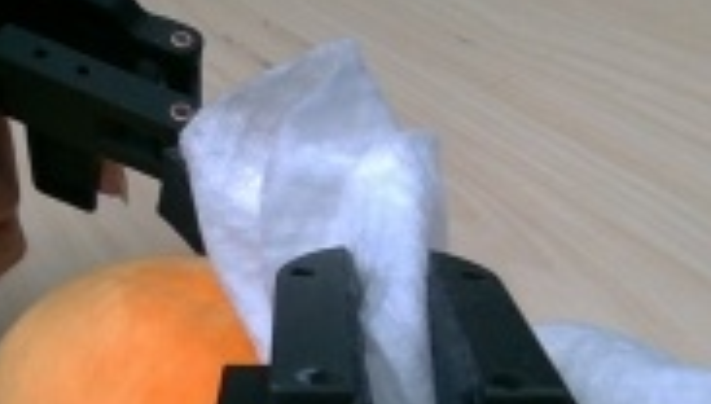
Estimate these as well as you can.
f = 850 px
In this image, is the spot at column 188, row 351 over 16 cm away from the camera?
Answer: Nope
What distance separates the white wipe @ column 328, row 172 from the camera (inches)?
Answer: About 4.5 in from the camera.
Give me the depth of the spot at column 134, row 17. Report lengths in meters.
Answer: The depth is 0.193 m.
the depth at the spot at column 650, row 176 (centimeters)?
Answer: The spot at column 650, row 176 sits about 32.2 cm away.
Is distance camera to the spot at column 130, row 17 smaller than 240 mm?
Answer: Yep
